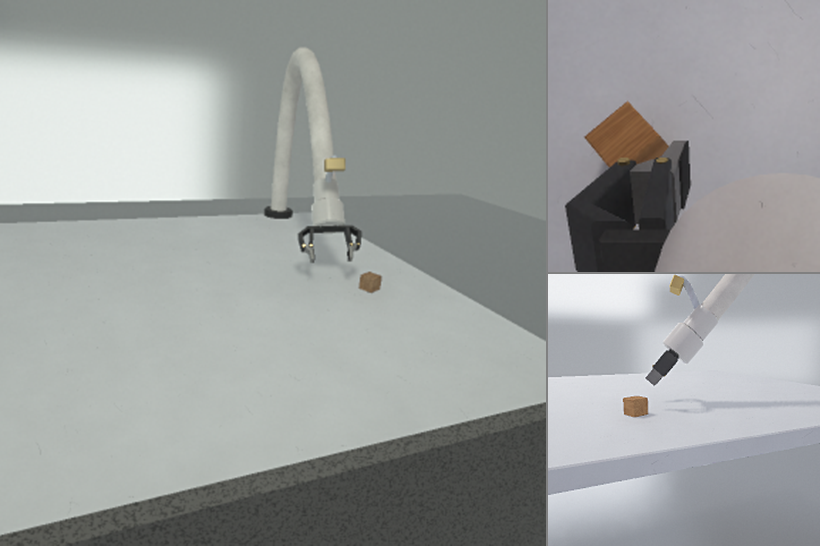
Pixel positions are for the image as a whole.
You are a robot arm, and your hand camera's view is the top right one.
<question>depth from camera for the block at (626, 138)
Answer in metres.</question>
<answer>0.219 metres</answer>
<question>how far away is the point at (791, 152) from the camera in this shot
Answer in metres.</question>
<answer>0.225 metres</answer>
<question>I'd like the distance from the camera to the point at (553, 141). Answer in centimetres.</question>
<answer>26.7 centimetres</answer>
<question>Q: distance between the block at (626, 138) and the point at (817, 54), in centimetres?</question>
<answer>13.7 centimetres</answer>
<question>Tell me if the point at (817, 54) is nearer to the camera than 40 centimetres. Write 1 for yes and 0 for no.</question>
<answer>1</answer>
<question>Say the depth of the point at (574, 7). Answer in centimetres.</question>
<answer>30.5 centimetres</answer>
